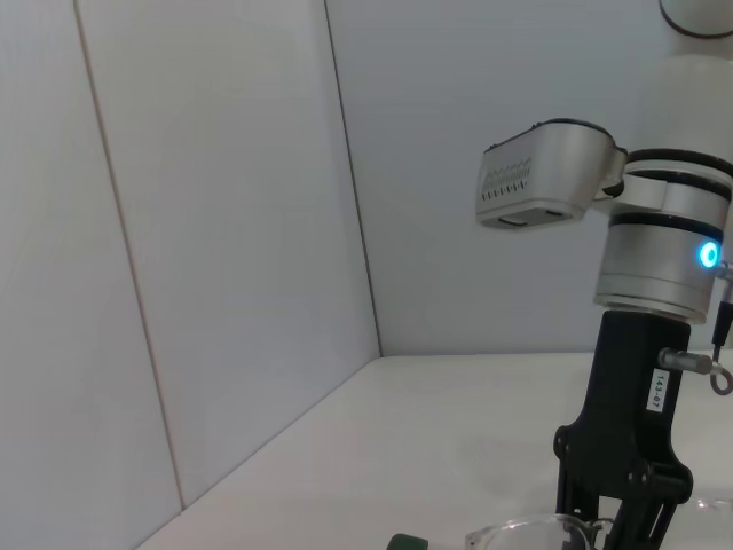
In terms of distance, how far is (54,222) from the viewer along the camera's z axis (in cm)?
45.0

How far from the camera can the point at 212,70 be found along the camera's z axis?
611 millimetres

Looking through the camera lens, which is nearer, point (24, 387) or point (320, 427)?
point (24, 387)

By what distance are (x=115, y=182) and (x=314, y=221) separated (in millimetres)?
287

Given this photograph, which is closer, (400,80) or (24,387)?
(24,387)

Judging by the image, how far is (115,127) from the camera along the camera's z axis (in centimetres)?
50.2

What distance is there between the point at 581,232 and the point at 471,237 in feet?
0.398

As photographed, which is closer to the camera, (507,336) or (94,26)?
(94,26)

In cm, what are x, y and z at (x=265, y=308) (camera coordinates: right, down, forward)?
(-9.0, 2.9, 66.7)

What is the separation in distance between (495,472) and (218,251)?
299 millimetres

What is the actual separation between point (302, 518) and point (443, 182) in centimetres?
41.6

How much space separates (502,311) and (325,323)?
0.210 metres

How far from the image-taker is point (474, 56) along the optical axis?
74.6 centimetres

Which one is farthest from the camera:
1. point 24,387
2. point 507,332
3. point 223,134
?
point 507,332

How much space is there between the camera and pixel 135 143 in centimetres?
52.1

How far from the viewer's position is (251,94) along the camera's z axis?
2.175 feet

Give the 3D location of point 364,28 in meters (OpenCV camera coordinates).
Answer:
(0.007, -0.284, 0.794)

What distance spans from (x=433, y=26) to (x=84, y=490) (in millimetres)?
567

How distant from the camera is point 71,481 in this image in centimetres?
46.7

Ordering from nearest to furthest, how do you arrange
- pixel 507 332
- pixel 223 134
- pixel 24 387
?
pixel 24 387 < pixel 223 134 < pixel 507 332

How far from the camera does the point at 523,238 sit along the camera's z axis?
785mm

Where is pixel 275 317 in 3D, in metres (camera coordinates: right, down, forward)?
(-0.082, 0.039, 0.684)

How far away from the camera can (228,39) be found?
636mm
